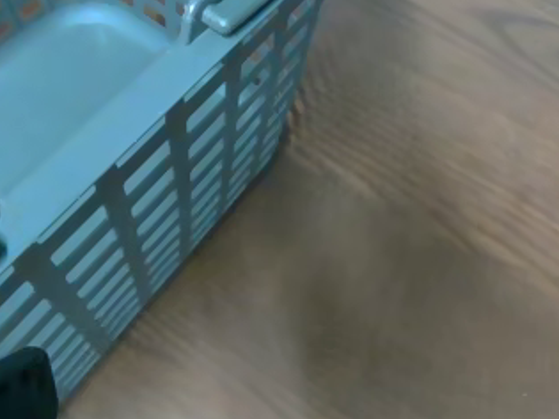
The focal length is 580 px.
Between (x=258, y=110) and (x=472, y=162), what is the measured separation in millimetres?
249

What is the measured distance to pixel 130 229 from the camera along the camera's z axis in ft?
0.856

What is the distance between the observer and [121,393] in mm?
398

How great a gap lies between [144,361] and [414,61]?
35.2 cm

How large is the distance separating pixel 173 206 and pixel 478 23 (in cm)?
41.2

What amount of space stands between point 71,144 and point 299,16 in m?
0.149

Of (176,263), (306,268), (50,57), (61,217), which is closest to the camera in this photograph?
(61,217)

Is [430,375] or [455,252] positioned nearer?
[430,375]

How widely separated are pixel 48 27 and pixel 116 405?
31.5 centimetres

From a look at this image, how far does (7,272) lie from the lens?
0.161m

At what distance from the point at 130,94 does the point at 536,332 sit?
14.49 inches

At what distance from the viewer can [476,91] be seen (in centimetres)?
52.3

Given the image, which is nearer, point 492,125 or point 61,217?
point 61,217

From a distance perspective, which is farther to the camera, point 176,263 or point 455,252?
point 455,252

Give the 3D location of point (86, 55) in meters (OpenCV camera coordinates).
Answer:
(-0.163, -0.130, 0.489)

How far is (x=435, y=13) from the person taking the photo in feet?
1.848

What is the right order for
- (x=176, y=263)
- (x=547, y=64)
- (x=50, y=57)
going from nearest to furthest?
(x=176, y=263)
(x=50, y=57)
(x=547, y=64)

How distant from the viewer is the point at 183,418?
0.393 meters

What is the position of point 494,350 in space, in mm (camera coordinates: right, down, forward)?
(158, 103, 420)

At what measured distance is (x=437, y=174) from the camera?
0.481 metres

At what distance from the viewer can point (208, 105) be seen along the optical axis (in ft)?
0.806

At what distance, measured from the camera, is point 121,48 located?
1.625 ft

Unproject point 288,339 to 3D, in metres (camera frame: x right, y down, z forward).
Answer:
(0.007, 0.092, 0.418)
